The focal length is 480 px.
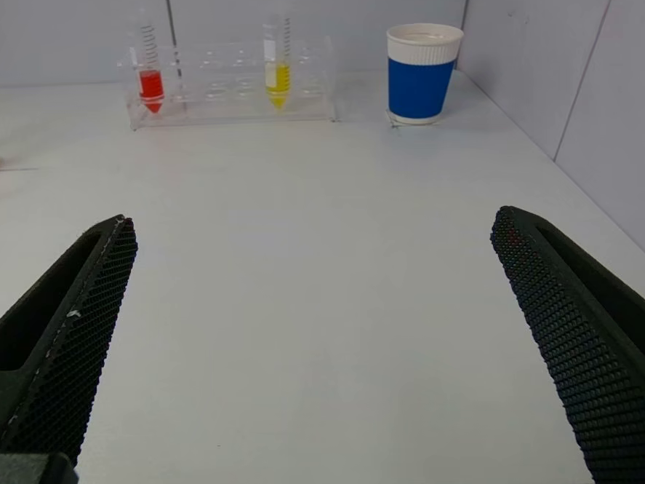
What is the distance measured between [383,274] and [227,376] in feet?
0.430

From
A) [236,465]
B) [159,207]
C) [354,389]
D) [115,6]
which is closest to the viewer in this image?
[236,465]

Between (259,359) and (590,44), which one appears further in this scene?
(590,44)

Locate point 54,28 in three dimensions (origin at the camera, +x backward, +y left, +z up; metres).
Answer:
(-0.618, 0.370, 0.295)

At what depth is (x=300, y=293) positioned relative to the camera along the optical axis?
0.317 metres

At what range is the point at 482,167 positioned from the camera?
0.462 metres

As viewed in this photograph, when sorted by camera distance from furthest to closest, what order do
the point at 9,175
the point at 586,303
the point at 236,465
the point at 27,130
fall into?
the point at 27,130, the point at 9,175, the point at 236,465, the point at 586,303

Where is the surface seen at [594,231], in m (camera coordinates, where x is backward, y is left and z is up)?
(-0.381, -0.206, 0.008)

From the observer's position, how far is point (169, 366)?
0.871 feet

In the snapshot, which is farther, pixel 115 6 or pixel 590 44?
pixel 115 6

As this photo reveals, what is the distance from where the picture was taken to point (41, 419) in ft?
0.235

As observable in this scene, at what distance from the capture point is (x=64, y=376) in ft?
0.260

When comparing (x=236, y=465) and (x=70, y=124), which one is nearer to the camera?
(x=236, y=465)

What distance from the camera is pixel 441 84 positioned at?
512mm

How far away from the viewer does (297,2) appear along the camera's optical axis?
2.075 ft

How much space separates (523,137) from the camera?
516 mm

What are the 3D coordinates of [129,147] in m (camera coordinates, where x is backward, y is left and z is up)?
(-0.495, 0.209, 0.102)

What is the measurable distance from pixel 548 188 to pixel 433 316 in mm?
204

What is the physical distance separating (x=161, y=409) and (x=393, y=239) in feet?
0.679

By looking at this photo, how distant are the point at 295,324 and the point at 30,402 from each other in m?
0.230

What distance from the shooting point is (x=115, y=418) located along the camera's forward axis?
0.776 ft

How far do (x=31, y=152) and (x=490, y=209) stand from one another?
46.5 cm

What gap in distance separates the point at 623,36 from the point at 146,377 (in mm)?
414
